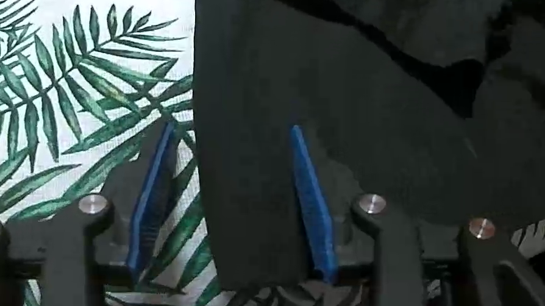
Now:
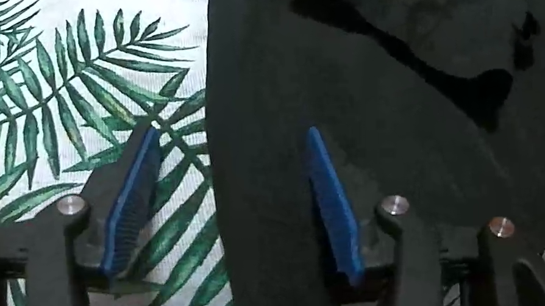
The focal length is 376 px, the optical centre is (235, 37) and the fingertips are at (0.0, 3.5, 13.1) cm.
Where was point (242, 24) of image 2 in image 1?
[231, 24]
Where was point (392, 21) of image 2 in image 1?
[373, 14]
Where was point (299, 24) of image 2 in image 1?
[285, 15]
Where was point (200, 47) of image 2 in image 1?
[188, 38]
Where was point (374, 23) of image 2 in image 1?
[357, 16]
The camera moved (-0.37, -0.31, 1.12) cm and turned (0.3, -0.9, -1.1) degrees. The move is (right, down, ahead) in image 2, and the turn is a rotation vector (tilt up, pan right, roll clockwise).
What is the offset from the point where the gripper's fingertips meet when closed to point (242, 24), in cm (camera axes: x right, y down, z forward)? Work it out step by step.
Match in image 1: (231, 24)
Lens distortion: small
With the camera's turn undone = (231, 24) rotated by (-0.3, 0.9, 1.1) degrees = (237, 26)
Disparity in x = 237 - 242 = -5 px, too small to triangulate
Depth by eye ≈ 14.8 cm
Right of the camera = (x - centre x) × depth / focal length = (242 - 235) × 14.8 / 376 = 0.3 cm
Down from the camera = (y - centre y) × depth / focal length = (24 - 37) × 14.8 / 376 = -0.5 cm
From the fingertips = (right, down, depth) - fingertips = (0.3, -0.5, 14.8) - (0.0, 3.5, 13.1) = (0.3, -4.0, 1.7) cm
Is that point where the fingertips would close? no
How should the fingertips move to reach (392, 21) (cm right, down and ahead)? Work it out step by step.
Match in image 1: (373, 14)
Lens distortion: too large to triangulate
Depth by eye ≈ 14.9 cm
Right of the camera ≈ 6.6 cm
Down from the camera ≈ -0.7 cm
From the fingertips = (right, down, depth) - fingertips = (6.6, -0.7, 14.9) - (0.0, 3.5, 13.1) = (6.6, -4.2, 1.8) cm
Is that point where the fingertips would close? no
